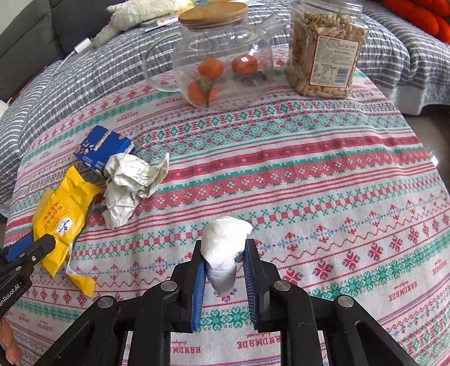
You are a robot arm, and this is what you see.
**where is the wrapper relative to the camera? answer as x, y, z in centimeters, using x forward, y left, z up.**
(18.2, 19.8, -3.1)

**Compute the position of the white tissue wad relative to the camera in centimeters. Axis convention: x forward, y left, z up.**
(10.0, 0.0, -3.0)

